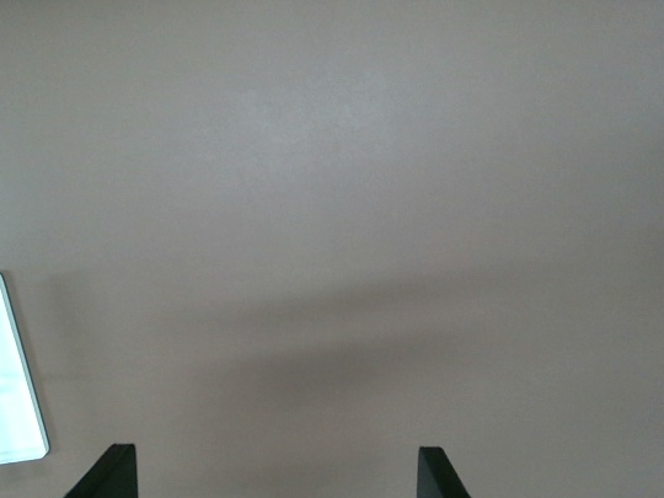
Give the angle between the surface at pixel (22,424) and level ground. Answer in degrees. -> 1 deg
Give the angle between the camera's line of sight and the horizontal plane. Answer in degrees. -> 82 deg
